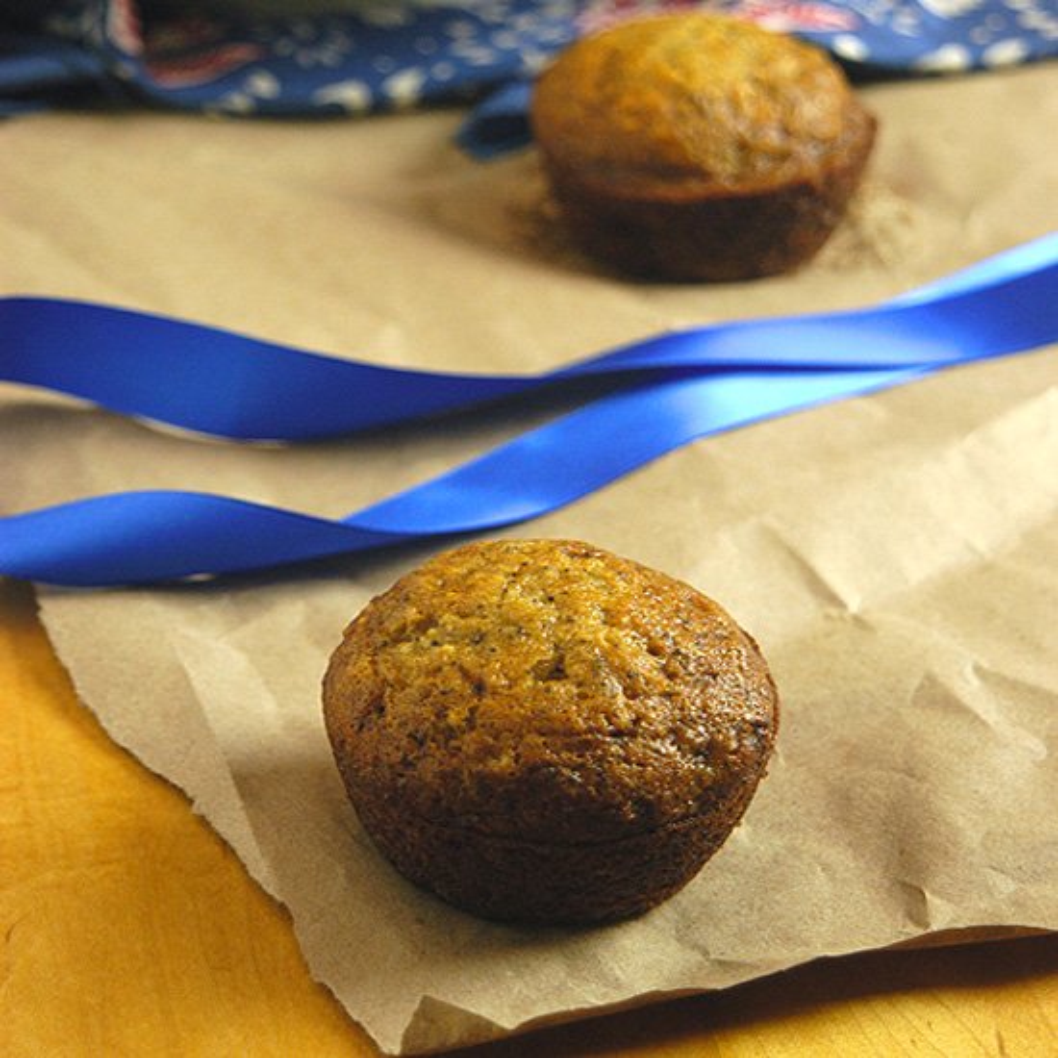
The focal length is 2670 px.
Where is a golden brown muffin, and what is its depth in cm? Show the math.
Location: (547, 730)
Edges: (324, 703), (770, 753)
Size in pixels = √((770 − 324)² + (753 − 703)²) = 449 px
Physical size ≈ 7.0 cm
Depth = focal length × physical size / size in pixels = 2670 × 7.0 / 449 = 41.6 cm
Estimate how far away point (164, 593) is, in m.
0.504
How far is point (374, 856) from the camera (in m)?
0.436
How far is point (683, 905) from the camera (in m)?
0.427
